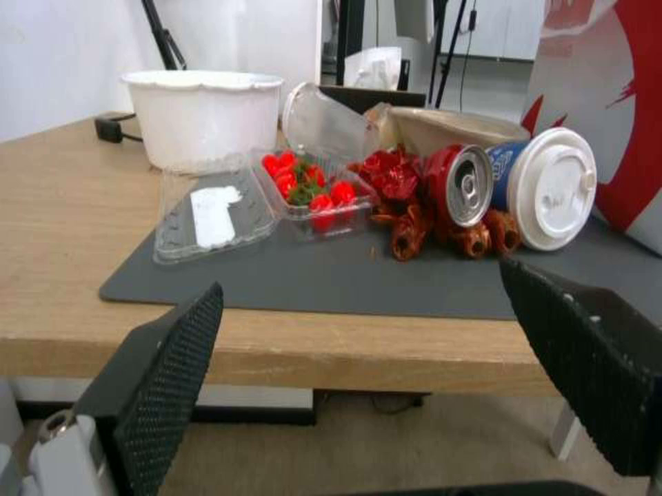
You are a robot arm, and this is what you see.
Prompt: How far is the spot at pixel (31, 52) from where the picture was taken?
(A) 32 cm (B) 72 cm (C) 48 cm
Response: (B) 72 cm

Prompt: How far is the spot at pixel (416, 23) from where the picture was taken?
(A) 65 cm (B) 34 cm (C) 125 cm
Response: (C) 125 cm

Prompt: How far is the spot at pixel (127, 240) from where the picture was taken?
(A) 46 cm (B) 30 cm (C) 20 cm
Response: (B) 30 cm

